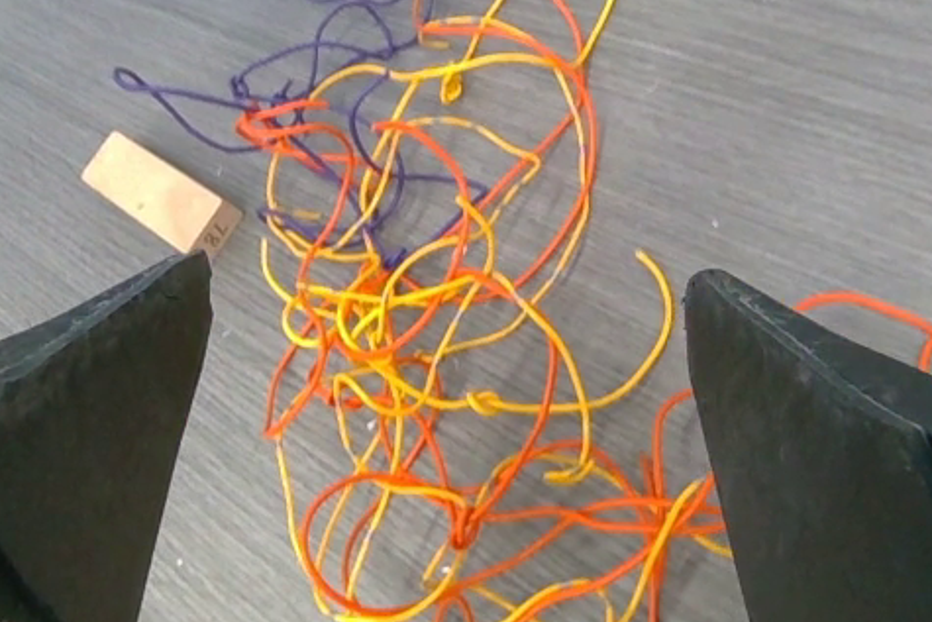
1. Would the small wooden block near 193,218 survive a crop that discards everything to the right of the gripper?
yes
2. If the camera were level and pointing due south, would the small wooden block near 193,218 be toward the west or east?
east
